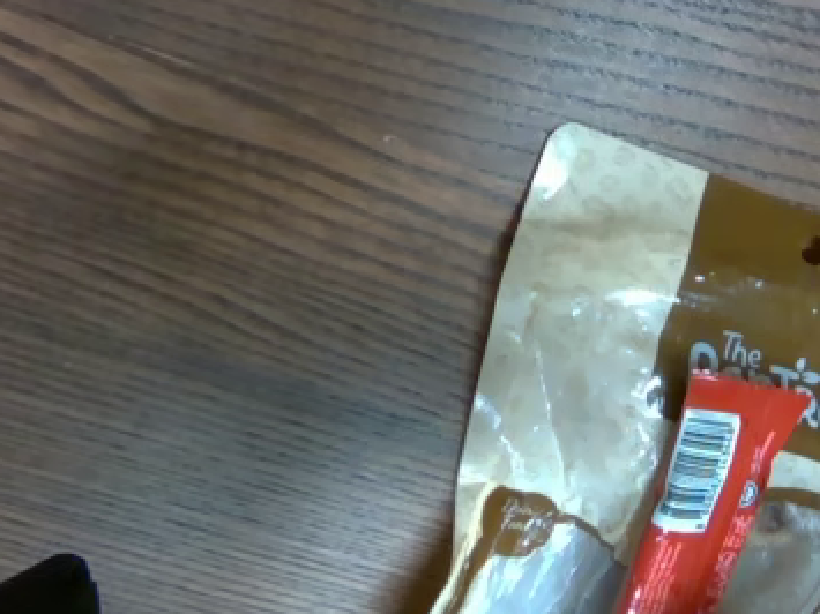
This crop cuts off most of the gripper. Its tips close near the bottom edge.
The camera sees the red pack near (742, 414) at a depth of 18.5 centimetres.
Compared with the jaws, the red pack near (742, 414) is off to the right.
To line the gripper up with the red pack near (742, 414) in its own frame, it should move 6.5 centimetres right and 2.8 centimetres down.
